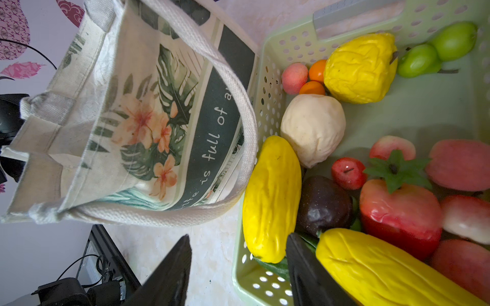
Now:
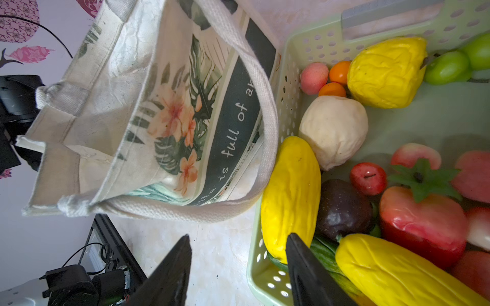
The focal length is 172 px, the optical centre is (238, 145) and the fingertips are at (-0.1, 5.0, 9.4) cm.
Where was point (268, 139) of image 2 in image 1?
[247, 143]
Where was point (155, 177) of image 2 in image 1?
[125, 184]
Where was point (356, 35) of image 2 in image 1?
[333, 34]
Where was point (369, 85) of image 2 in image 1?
[343, 81]
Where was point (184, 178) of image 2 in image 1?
[162, 183]
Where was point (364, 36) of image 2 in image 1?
[338, 35]
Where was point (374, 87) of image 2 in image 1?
[348, 83]
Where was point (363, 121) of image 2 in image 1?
[339, 117]
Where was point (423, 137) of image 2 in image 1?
[399, 129]
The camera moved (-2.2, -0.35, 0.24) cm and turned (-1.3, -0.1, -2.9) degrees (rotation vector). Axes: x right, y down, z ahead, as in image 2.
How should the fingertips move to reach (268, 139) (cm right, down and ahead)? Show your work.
Match in image 1: (247, 143)
Lens distortion: small
Corrected for the turn = (247, 143) rotated by (1.3, 0.1, 2.9) degrees = (247, 140)
Disparity in x = 247 − 268 = -21 px
Pixels from centre = 247 − 238 = 9 px
Depth = (focal length × move right − pixels from centre × move ahead) / disparity = (172 × (-2.2) − 9 × 0.24) / (-21) = (-378.4 − 2.16) / (-21) = -380.56 / (-21) = 18.1 cm
Right of the camera = (x − centre x) × depth / focal length = (268 − 238) × 18.1 / 172 = 3.2 cm
Down from the camera = (y − centre y) × depth / focal length = (139 − 145) × 18.1 / 172 = -0.6 cm
Offset = (right, down, depth) − fingertips = (3.2, -0.6, 18.1) − (-0.1, 5.0, 9.4) = (3.3, -5.6, 8.7) cm
Would the fingertips close on that exact spot? no
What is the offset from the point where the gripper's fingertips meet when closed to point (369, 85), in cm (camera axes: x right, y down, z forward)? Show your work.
Match in image 1: (343, 81)
Lens distortion: small
Corrected for the turn = (343, 81) rotated by (1.3, 0.1, 2.9) degrees = (348, 82)
Disparity in x = 348 − 369 = -21 px
Pixels from centre = 348 − 238 = 110 px
Depth = (focal length × move right − pixels from centre × move ahead) / disparity = (172 × (-2.2) − 110 × 0.24) / (-21) = (-378.4 − 26.4) / (-21) = -404.8 / (-21) = 19.3 cm
Right of the camera ≈ 14.9 cm
Down from the camera ≈ -6.3 cm
Offset = (right, down, depth) − fingertips = (14.9, -6.3, 19.3) − (-0.1, 5.0, 9.4) = (15.0, -11.3, 9.9) cm
Would the fingertips close on that exact spot? no
